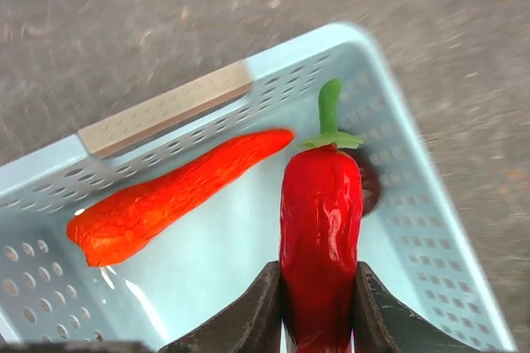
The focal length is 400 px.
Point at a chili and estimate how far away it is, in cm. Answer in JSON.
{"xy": [321, 217], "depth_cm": 11.7}
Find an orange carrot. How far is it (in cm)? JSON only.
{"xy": [169, 192], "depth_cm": 22.9}
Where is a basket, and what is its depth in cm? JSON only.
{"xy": [10, 267], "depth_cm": 18.1}
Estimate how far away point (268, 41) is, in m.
0.271
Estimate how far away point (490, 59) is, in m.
0.319
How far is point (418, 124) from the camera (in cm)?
30.3
